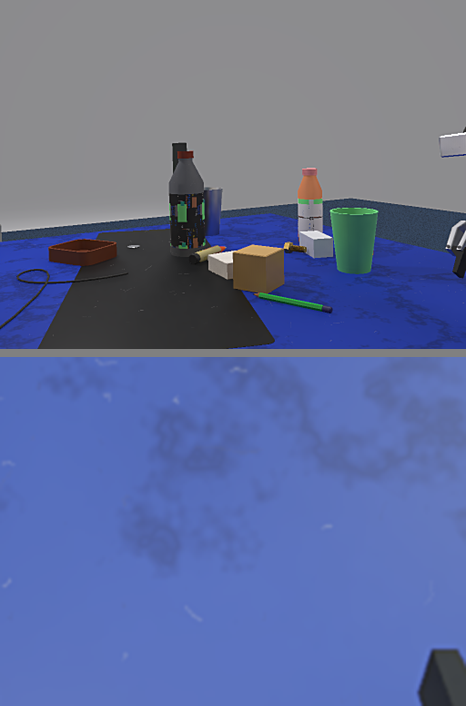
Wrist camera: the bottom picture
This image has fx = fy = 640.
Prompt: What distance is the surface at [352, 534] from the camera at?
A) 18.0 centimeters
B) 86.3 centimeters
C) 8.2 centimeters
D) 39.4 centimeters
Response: A

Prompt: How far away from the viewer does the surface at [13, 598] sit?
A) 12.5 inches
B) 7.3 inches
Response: B

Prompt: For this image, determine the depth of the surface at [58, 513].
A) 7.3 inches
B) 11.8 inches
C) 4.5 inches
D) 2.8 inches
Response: A

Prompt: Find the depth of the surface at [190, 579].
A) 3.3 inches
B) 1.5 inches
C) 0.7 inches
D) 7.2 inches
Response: D

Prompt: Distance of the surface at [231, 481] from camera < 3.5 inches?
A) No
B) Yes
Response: A

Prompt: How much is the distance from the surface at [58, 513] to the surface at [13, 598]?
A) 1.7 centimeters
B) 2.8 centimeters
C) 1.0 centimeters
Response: B

